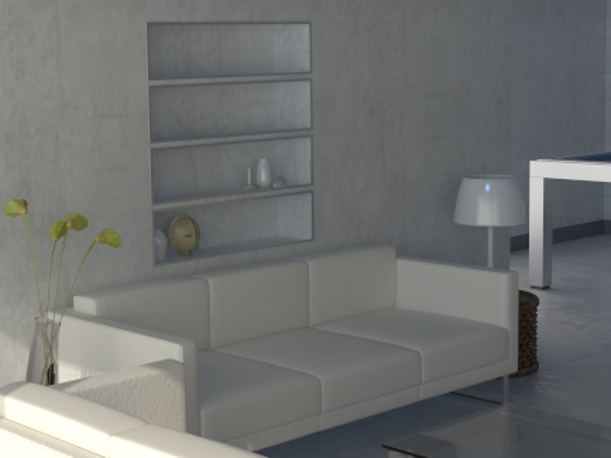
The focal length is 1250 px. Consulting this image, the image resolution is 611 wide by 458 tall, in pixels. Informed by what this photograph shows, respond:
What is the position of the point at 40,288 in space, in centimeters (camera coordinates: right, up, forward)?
(-100, -23, 467)

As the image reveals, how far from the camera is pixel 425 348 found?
503cm

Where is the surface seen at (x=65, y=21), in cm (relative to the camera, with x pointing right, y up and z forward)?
(-90, 78, 465)

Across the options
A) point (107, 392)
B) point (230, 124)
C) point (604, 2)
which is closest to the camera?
point (107, 392)

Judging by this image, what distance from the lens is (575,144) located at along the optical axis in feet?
33.3

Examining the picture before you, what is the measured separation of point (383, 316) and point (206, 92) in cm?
125

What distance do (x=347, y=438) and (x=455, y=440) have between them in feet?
2.39

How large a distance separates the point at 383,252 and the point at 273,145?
70 centimetres

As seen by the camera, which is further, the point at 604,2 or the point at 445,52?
the point at 604,2

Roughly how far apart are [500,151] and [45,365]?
3259 mm

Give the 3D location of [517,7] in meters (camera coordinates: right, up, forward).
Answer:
(1.55, 1.64, 9.44)

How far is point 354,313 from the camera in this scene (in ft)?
18.4

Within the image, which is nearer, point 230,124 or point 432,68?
point 230,124

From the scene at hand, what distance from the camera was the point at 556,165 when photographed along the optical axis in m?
7.96

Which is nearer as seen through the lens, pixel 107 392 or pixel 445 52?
pixel 107 392

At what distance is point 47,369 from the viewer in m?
4.15

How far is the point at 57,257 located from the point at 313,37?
1640 mm

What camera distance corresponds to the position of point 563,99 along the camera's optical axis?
32.7ft

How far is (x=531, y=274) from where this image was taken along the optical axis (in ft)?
26.8

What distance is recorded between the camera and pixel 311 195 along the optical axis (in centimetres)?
568

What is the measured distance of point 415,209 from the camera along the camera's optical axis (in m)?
6.22

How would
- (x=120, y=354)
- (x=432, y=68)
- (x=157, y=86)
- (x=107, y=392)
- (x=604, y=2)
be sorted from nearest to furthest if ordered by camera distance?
(x=107, y=392) → (x=120, y=354) → (x=157, y=86) → (x=432, y=68) → (x=604, y=2)

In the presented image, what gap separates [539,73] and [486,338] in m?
4.83
